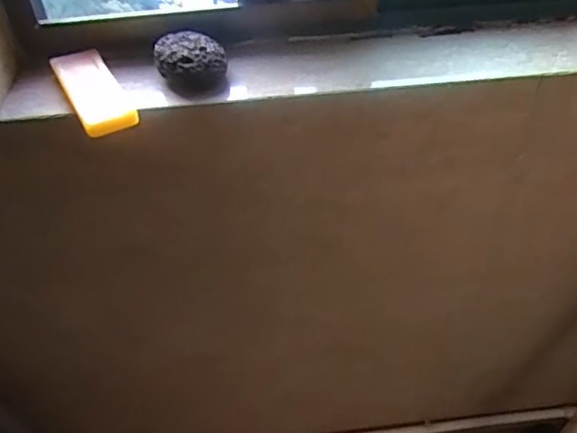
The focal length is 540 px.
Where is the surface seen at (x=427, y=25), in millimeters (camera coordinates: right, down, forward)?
(165, -229, 649)

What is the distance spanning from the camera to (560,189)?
2.391 ft

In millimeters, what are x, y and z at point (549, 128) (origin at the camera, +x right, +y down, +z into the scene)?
(309, -105, 644)

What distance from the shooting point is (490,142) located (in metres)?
0.65

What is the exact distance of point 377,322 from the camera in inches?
41.06

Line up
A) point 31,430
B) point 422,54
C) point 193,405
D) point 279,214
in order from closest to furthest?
point 422,54, point 279,214, point 31,430, point 193,405

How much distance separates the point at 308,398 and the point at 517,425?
0.48 metres

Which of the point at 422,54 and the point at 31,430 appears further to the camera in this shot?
the point at 31,430

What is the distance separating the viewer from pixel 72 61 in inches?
22.97

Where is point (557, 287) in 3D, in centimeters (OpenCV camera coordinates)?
(44.9, 11.9, 91.0)

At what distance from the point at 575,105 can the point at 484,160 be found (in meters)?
0.12

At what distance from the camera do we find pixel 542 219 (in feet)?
2.58

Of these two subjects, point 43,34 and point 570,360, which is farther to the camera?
point 570,360

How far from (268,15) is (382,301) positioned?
0.57 meters

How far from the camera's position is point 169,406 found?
1121mm

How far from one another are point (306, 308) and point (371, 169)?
0.40 metres

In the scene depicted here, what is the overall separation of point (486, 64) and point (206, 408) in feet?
2.92

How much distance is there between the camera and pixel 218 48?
58.0cm

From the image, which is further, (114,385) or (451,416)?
(451,416)

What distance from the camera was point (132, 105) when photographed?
0.57m

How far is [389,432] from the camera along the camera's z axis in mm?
1262

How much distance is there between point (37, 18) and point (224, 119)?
0.771 ft

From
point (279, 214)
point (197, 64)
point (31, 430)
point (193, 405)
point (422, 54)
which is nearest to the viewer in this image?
point (197, 64)
